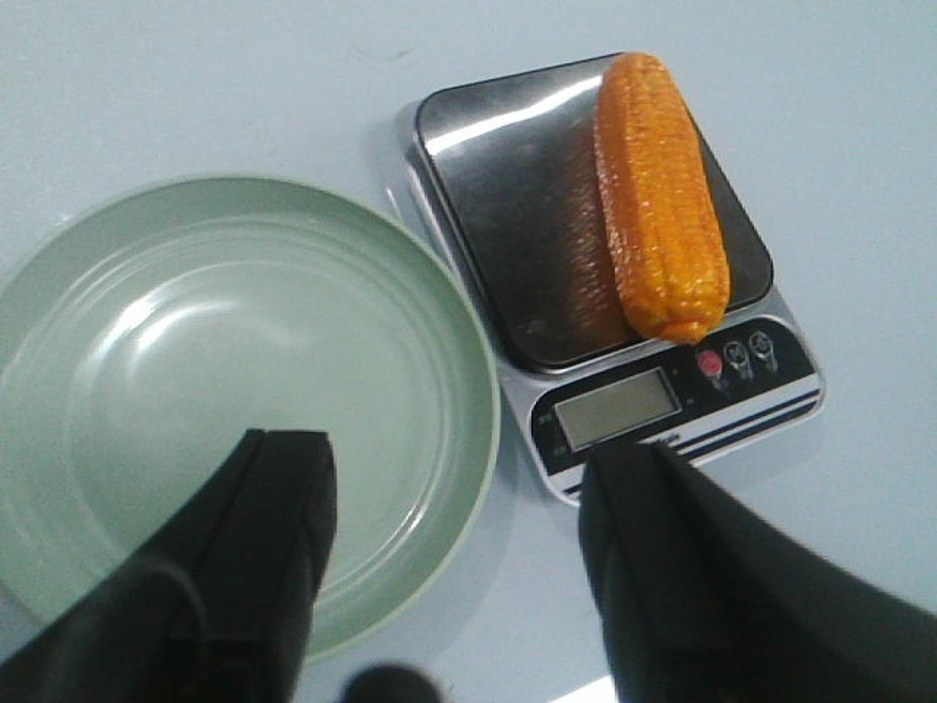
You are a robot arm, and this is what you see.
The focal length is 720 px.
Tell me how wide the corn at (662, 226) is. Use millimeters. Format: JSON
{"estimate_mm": 43}

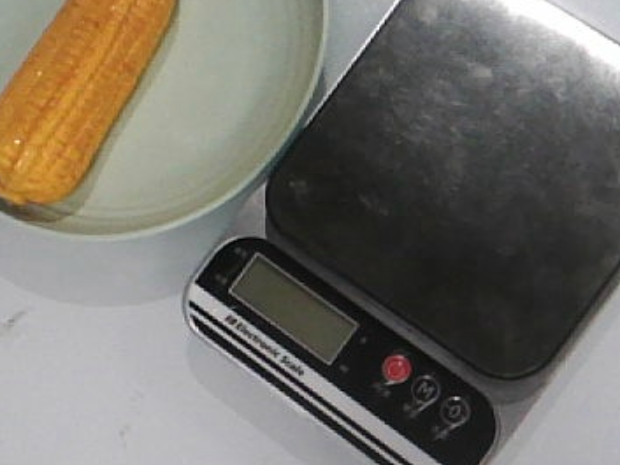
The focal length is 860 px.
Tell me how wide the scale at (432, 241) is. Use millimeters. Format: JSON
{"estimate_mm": 137}

